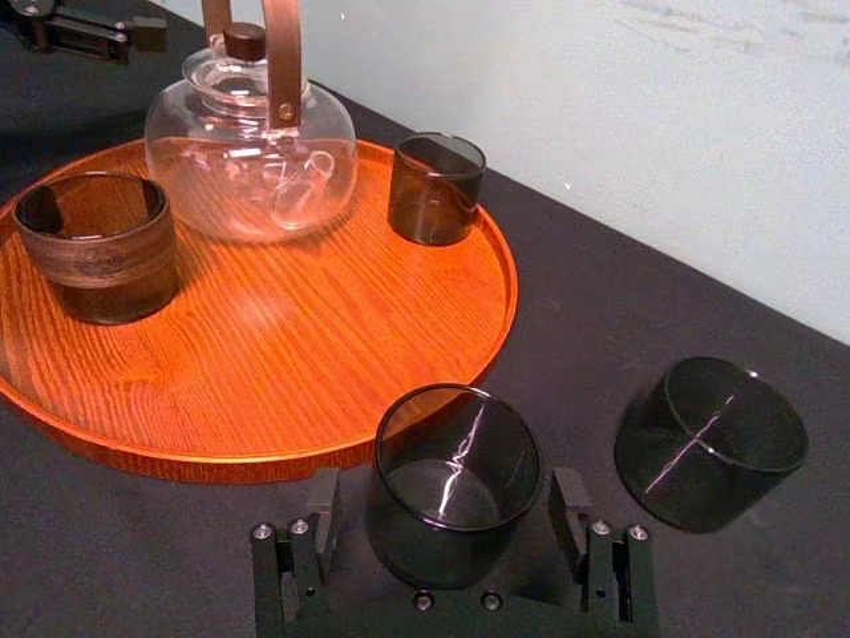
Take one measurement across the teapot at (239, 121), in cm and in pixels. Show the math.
Physical size ≈ 13.0 cm
Edge pixels: (146, 121), (351, 121)
Size in the image = 351 - 146 = 205 px
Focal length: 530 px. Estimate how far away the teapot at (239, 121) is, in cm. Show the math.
Depth = focal length × physical size / size in the image = 530 × 13.0 / 205 = 33.6 cm
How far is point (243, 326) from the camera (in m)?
0.304
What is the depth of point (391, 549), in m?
0.209
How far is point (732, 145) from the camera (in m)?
0.377
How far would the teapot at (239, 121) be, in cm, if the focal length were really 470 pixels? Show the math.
Depth = focal length × physical size / size in the image = 470 × 13.0 / 205 = 29.8 cm
